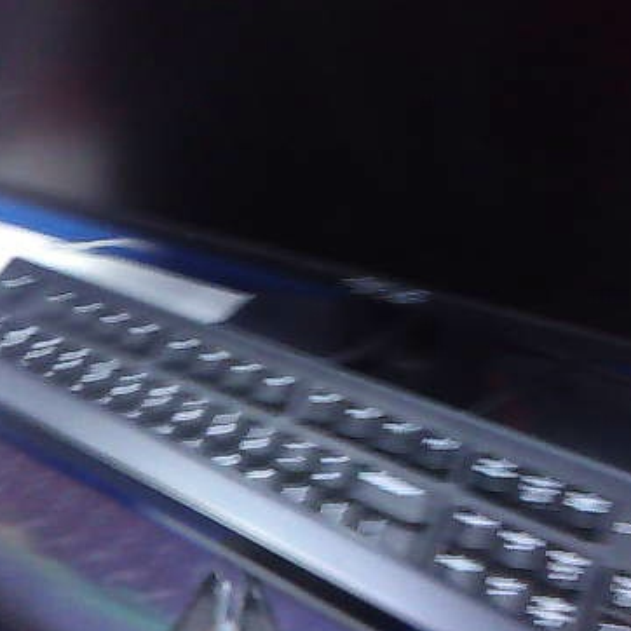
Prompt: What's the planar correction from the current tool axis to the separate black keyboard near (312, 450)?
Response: Right: 0.8 centimeters / down: 18.4 centimeters.

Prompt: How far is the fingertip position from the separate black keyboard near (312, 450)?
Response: 28.1 centimeters.

